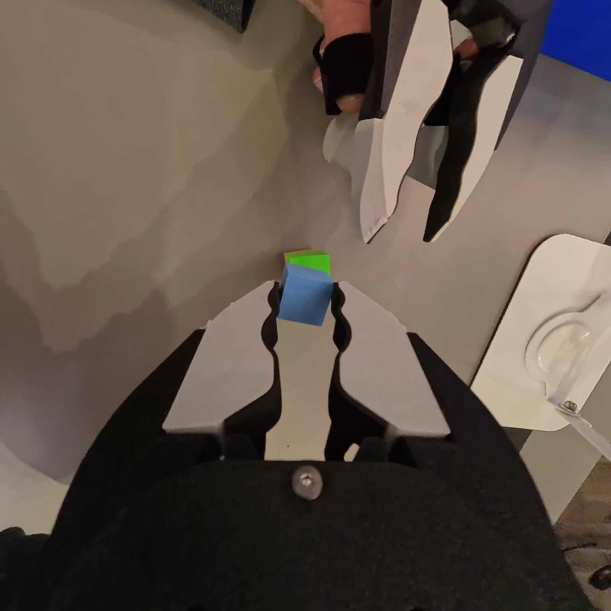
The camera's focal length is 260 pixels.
the spot at pixel <51, 357> or the spot at pixel <104, 103> in front = the spot at pixel <104, 103>
depth at the spot at pixel <26, 520> = 280 mm
the spot at pixel <78, 171> → the spot at pixel <51, 357> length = 165 mm
